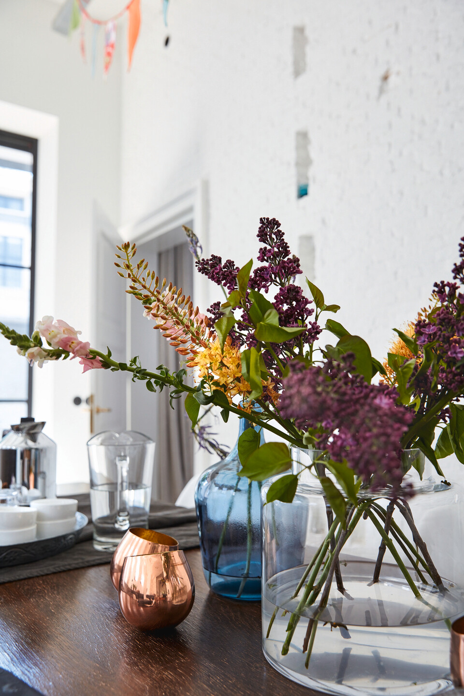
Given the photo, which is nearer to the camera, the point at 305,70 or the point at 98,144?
the point at 305,70

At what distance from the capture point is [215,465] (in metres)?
0.75

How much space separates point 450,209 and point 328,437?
1549mm

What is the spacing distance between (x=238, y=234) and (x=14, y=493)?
6.42 ft

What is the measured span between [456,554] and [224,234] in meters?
2.44

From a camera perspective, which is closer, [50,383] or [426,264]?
[426,264]

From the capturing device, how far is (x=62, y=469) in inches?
133

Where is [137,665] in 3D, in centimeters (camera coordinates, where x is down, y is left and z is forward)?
(31, 9, 52)

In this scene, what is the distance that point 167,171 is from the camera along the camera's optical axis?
330 cm

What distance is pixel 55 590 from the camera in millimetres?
742

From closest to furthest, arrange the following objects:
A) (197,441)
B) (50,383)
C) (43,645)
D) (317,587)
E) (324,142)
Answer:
(317,587) < (43,645) < (197,441) < (324,142) < (50,383)

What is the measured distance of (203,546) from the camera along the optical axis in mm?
711

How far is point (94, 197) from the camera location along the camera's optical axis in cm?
364

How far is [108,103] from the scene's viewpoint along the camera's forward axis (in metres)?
3.80

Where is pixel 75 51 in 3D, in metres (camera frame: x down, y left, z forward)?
(-2.03, 1.07, 3.62)

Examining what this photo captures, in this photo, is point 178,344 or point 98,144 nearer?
point 178,344

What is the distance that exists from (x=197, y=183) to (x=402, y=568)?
273cm

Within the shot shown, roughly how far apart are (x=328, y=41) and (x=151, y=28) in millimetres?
1856

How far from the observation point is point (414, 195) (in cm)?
181

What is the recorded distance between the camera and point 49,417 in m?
3.37

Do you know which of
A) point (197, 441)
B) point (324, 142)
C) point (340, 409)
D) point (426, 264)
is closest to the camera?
point (340, 409)

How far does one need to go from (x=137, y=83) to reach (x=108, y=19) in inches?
21.0

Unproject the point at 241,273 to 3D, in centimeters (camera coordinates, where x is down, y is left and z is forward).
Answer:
(-6, -1, 45)
